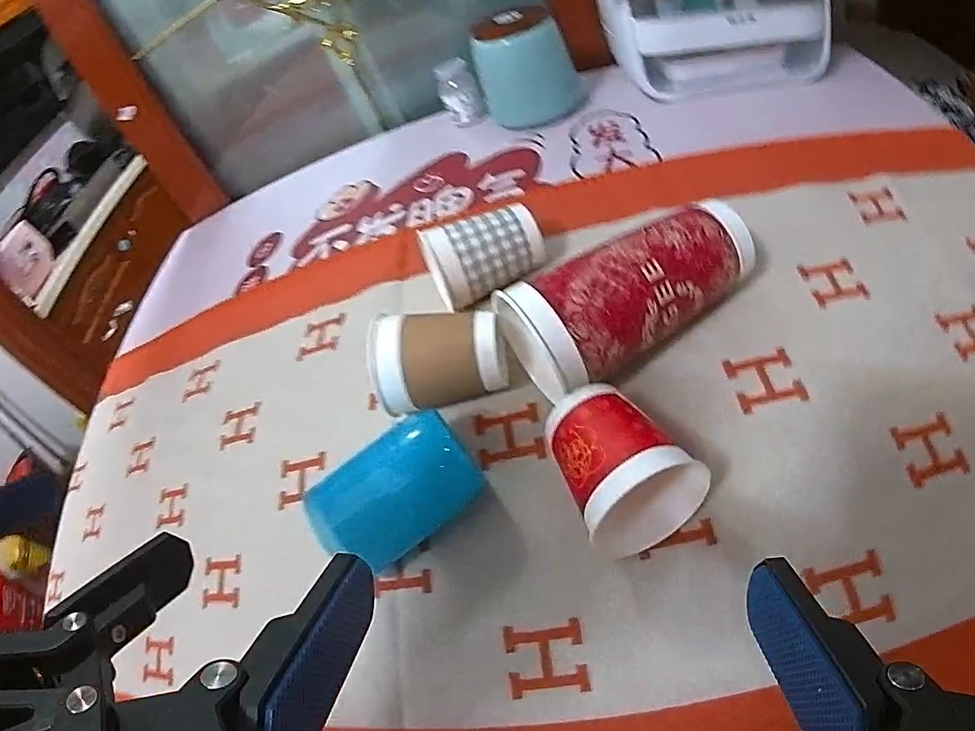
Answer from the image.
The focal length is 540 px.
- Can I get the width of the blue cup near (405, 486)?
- 0.068 m
